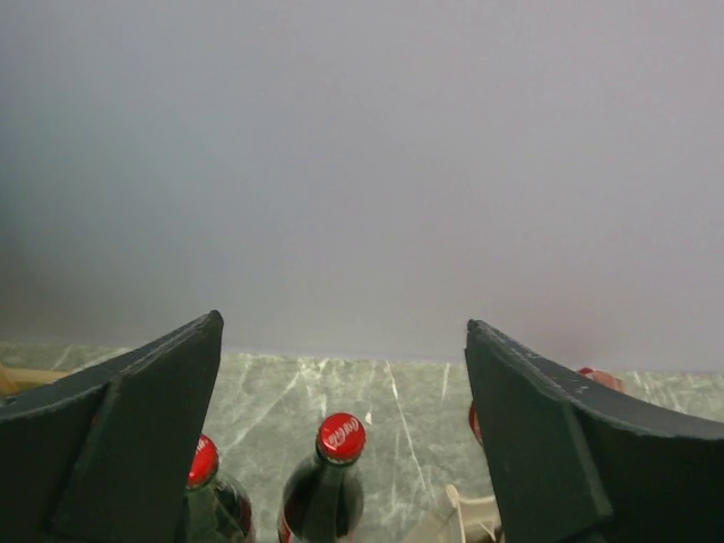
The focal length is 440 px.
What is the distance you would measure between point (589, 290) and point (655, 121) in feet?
0.74

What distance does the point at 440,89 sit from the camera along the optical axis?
0.37 meters

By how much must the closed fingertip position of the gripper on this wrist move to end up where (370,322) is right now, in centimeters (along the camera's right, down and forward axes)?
(1.9, 4.6, 43.2)

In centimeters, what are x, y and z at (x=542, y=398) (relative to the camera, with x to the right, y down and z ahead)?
(3.4, 2.3, 8.2)

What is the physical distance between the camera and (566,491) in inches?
2.84

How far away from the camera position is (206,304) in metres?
0.54

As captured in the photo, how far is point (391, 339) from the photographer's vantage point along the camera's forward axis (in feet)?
2.00

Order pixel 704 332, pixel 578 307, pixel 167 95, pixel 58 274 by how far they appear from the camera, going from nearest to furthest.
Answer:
pixel 167 95, pixel 58 274, pixel 578 307, pixel 704 332

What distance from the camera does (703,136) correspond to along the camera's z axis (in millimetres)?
414

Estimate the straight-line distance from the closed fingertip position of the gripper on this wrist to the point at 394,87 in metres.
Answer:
0.28

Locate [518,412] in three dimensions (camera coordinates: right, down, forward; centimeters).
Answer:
(3.4, 2.9, 9.3)

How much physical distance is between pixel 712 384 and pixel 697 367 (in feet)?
0.13

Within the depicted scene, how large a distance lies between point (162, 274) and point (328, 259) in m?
0.19

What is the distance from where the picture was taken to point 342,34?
0.34 m

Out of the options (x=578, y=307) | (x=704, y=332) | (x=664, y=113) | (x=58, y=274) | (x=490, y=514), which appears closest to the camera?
(x=490, y=514)

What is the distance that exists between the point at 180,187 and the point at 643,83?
0.43 m

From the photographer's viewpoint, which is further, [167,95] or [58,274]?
[58,274]

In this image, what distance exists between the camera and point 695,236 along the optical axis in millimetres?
504

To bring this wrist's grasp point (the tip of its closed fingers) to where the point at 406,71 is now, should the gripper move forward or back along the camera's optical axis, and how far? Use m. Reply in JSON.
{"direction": "forward", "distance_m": 0.211}

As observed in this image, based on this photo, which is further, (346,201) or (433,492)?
(433,492)

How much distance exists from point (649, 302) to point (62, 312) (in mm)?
752

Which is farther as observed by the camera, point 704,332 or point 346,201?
point 704,332

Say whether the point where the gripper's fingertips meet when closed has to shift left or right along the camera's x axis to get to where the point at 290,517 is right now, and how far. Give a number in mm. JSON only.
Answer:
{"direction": "left", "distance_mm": 43}

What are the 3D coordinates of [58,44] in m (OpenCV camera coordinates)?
(-0.231, -0.175, 0.334)

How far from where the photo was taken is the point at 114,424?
8.2 centimetres

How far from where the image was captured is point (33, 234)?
1.504 feet

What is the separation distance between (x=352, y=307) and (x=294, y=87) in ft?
0.91
